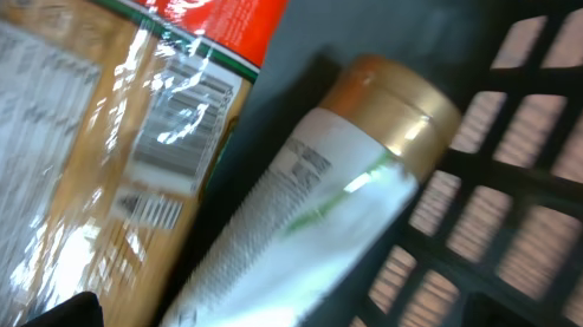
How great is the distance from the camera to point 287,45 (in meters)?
0.16

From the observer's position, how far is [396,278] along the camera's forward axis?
159mm

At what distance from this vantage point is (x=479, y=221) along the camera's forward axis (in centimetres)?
13.8

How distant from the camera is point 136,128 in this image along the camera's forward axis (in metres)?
0.12

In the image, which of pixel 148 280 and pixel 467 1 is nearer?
pixel 148 280

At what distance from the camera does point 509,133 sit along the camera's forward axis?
143 millimetres

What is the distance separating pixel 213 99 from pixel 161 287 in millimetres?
71

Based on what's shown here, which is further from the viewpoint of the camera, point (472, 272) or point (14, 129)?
point (472, 272)

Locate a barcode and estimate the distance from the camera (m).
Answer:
(148, 209), 0.126 m

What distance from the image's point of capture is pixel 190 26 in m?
0.12

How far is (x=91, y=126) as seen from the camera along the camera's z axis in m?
0.12

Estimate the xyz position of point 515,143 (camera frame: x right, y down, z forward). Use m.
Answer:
(0.079, -0.007, 0.139)

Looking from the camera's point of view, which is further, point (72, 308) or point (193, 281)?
point (193, 281)

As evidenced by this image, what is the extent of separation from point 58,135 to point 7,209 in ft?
0.09

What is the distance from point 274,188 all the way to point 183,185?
1.23 inches

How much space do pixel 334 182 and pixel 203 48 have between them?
0.06 meters

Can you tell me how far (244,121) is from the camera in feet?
0.53

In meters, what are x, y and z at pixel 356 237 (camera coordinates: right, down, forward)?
(0.022, 0.026, 0.134)

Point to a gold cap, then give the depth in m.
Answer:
(395, 109), 0.130 m
